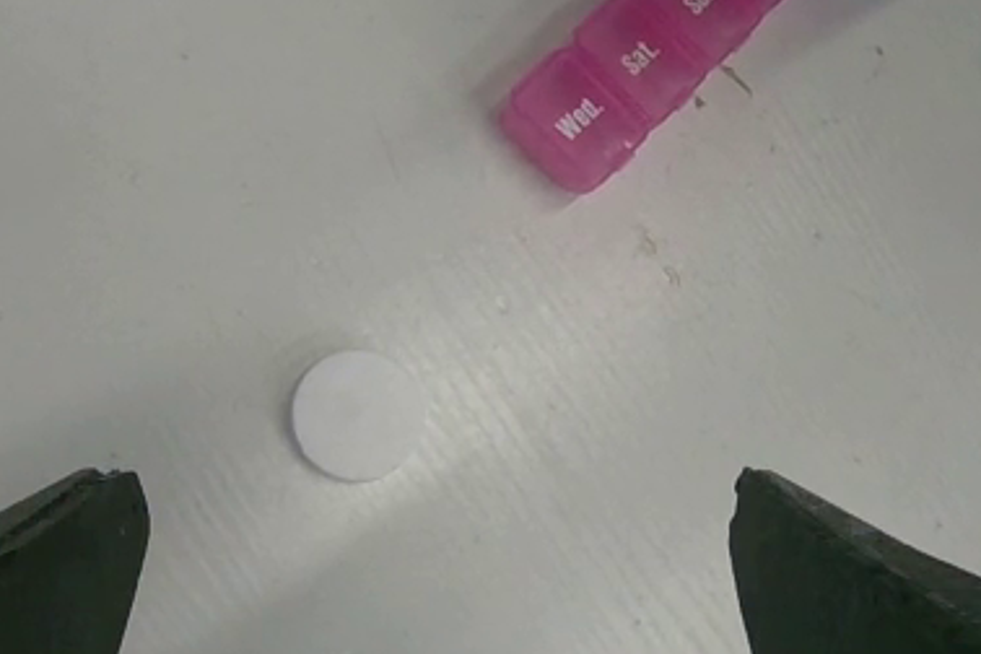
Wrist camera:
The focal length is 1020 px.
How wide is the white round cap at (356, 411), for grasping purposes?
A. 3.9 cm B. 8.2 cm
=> A. 3.9 cm
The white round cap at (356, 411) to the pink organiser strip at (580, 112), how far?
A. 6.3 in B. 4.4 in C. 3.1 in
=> B. 4.4 in
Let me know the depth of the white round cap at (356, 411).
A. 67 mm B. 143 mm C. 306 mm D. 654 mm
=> C. 306 mm
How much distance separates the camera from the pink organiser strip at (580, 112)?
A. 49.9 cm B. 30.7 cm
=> B. 30.7 cm
